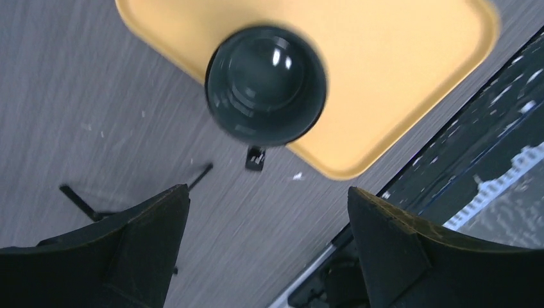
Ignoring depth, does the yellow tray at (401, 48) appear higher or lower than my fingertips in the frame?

higher

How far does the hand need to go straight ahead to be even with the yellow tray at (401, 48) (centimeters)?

17.5 cm

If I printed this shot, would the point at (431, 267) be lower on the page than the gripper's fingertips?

yes

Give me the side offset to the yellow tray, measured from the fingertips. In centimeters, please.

13.1 cm to the right

